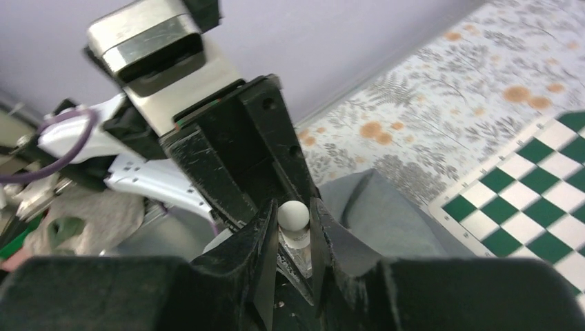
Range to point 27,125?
About 55.5 centimeters.
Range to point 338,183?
About 49.2 centimeters.
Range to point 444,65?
About 64.2 centimeters.
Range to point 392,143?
About 59.3 centimeters.
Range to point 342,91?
About 76.6 centimeters.
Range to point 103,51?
About 12.3 centimeters.
